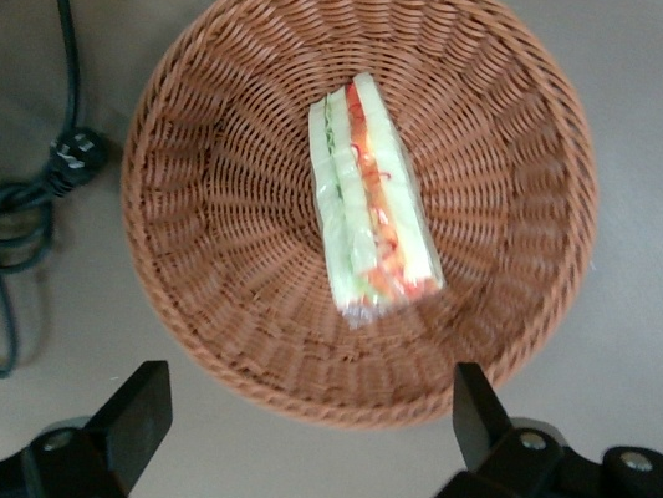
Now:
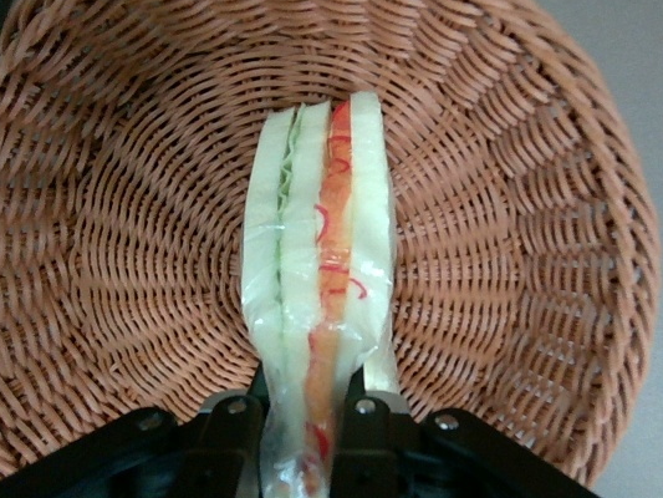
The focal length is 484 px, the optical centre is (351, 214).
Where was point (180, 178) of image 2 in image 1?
[267, 158]
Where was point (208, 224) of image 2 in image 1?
[292, 183]
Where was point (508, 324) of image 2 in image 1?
[509, 193]
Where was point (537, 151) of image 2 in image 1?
[490, 69]
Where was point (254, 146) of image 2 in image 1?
[307, 123]
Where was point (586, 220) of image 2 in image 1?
[532, 104]
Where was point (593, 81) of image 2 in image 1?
[506, 15]
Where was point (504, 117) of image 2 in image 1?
[462, 55]
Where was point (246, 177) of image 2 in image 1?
[308, 145]
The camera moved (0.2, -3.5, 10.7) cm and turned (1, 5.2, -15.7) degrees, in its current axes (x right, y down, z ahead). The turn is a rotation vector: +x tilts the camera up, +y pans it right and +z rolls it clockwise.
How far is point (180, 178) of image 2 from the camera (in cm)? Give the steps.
In image 1: (267, 158)
Lens distortion: small
With the camera's turn undone = (267, 158) rotated by (-1, -5.2, 15.7) degrees = (239, 138)
Disparity in x = 239 - 180 = 59 px
Pixels from centre = 239 - 351 = -112 px
Depth = (focal length * move right - pixels from centre * move ahead) / disparity = (484 * 0.2 - (-112) * 10.7) / 59 = (96.8 - (-1198.4)) / 59 = 1295.2 / 59 = 22.0 cm
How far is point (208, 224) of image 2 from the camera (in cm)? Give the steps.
In image 1: (292, 183)
Lens distortion: small
With the camera's turn undone = (292, 183) rotated by (-1, -5.2, 15.7) degrees = (257, 170)
Disparity in y = 170 - 224 = -54 px
Pixels from centre = 170 - 214 = -44 px
Depth = (focal length * move down - pixels from centre * move ahead) / disparity = (484 * (-3.5) - (-44) * 10.7) / (-54) = (-1694 - (-470.8)) / (-54) = -1223.2 / (-54) = 22.7 cm
